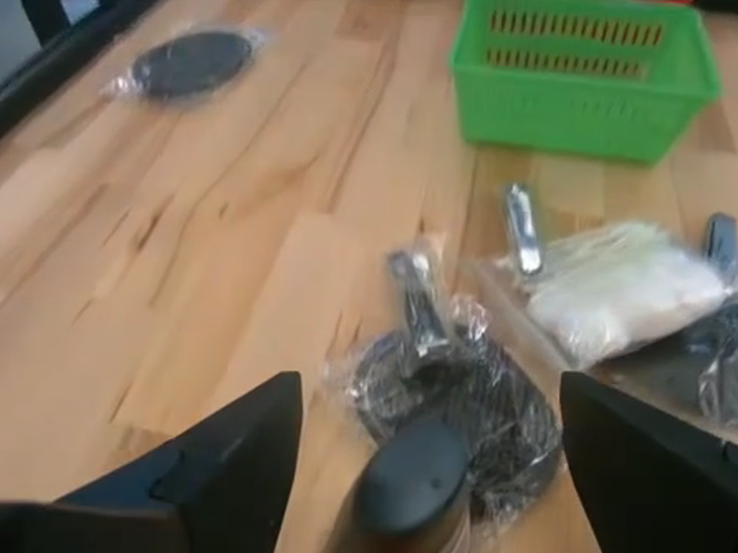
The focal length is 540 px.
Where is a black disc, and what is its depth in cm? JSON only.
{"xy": [182, 68], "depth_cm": 41.5}
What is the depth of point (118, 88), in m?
0.41
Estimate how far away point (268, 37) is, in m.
0.46
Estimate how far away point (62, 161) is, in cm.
35.0
